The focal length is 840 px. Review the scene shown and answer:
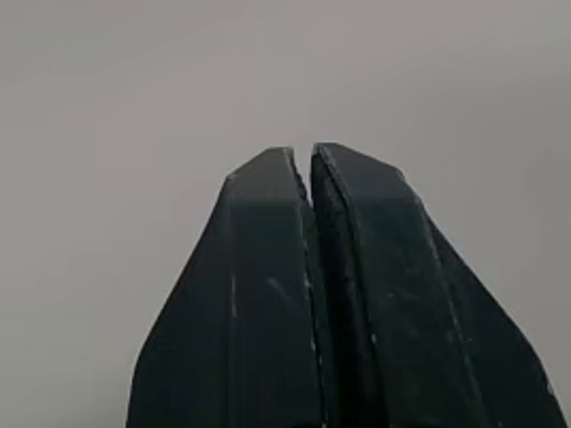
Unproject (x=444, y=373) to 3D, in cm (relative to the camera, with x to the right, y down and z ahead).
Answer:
(1.2, 1.2, 6.5)

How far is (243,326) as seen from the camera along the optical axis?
0.068 metres

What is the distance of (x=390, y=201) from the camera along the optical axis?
0.080 m

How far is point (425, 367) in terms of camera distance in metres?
0.065

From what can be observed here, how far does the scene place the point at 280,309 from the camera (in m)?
0.069

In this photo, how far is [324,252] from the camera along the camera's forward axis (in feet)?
0.257

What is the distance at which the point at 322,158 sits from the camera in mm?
87

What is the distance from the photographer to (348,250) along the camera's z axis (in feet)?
0.245

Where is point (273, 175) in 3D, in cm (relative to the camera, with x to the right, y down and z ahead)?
(-0.1, -0.4, 8.7)

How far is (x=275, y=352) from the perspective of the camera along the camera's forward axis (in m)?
0.066

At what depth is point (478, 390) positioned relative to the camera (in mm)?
66
